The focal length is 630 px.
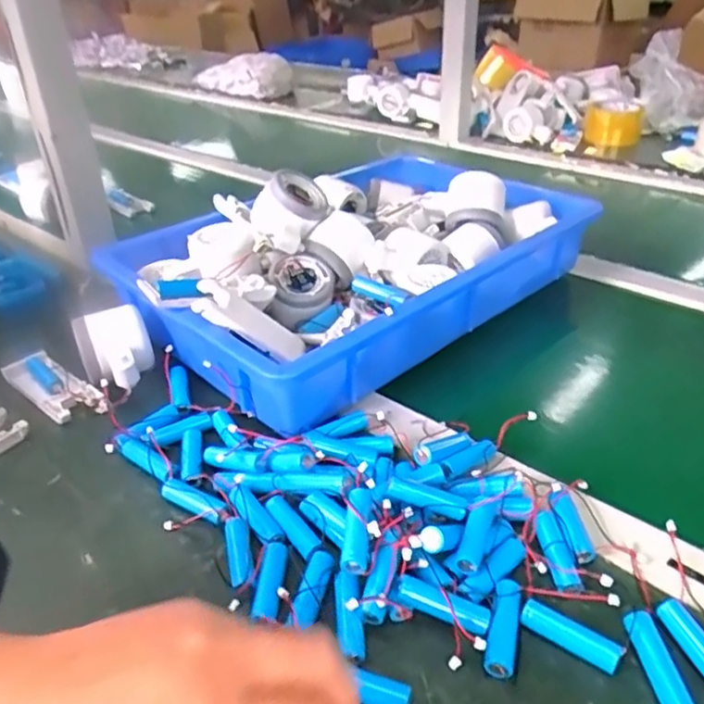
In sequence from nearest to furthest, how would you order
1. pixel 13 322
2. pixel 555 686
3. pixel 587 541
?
pixel 555 686 < pixel 587 541 < pixel 13 322

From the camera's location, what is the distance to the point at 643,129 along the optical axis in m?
1.10

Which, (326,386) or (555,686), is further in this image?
(326,386)

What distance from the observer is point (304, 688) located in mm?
239

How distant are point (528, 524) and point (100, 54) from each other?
5.881 feet

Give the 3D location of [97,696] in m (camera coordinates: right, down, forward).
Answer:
(-0.085, 0.115, 0.213)

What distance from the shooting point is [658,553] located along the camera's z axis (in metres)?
0.38

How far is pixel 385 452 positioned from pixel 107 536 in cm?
18.9

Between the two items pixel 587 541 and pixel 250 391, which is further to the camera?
pixel 250 391

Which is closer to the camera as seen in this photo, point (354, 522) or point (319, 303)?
point (354, 522)

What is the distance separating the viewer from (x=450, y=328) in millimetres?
538

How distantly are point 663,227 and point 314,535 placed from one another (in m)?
0.97

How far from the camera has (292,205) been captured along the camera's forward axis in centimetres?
56.4

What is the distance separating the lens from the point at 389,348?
0.48m

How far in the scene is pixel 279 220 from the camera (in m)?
0.56

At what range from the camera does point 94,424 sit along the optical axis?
1.625 ft

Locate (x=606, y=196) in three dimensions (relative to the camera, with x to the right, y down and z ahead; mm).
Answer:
(453, -277, 1127)

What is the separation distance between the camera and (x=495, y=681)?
32.0 cm

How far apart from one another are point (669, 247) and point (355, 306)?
84.0 centimetres

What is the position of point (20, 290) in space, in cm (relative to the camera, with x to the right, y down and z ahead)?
(-35.8, -6.7, 68.6)

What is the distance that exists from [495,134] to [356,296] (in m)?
0.69

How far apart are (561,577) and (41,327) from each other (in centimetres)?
59.7

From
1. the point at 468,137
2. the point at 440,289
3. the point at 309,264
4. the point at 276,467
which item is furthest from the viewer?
the point at 468,137
